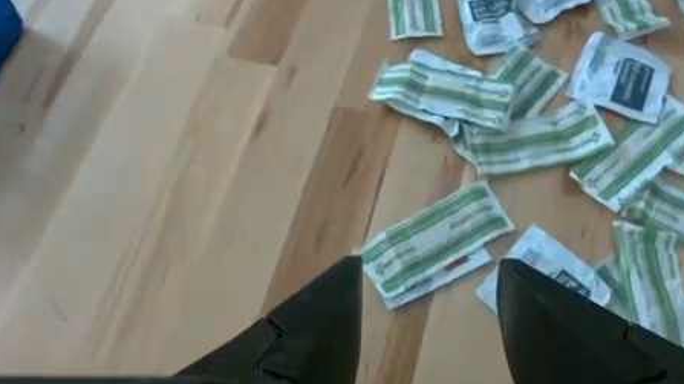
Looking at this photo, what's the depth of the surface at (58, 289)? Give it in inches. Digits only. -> 11.4
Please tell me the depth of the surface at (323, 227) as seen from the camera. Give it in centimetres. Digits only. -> 28.7
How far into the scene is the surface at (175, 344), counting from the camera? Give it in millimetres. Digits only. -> 271
